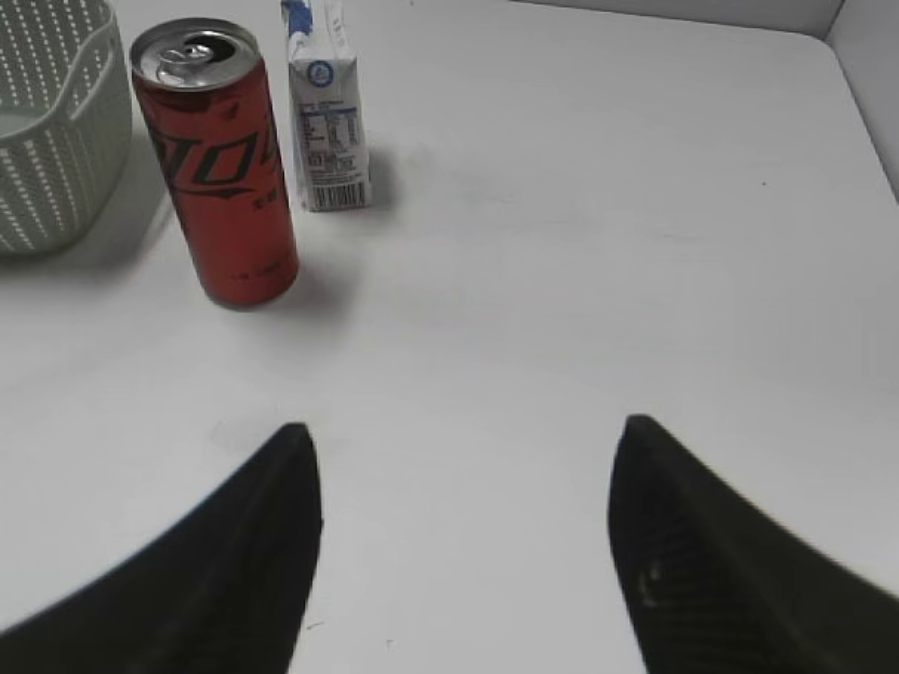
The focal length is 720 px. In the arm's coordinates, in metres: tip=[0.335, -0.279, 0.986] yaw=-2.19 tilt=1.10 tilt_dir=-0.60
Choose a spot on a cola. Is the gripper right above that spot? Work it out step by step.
Cola: pixel (219, 162)
Spot straight below the gripper: below the image
Gap right in the image ~ -0.109 m
Gap up in the image ~ 0.205 m
Image right, in the arm's axes = (cos(yaw), sin(yaw)) = (cos(-2.19), sin(-2.19)) = (-0.580, -0.814)
Image up, in the arm's axes = (-sin(yaw), cos(yaw)) = (0.814, -0.580)
Move = gap right * image right + gap up * image up = -0.109 * (-0.580, -0.814) + 0.205 * (0.814, -0.580) = (0.230, -0.030) m
Target = tip + move = (0.335, -0.279) + (0.230, -0.030) = (0.565, -0.309) m
Distance to move = sqrt(0.230**2 + (-0.030)**2) = 0.232 m
Lined up (within 0.02 m)? 0.232 >= 0.02, so no
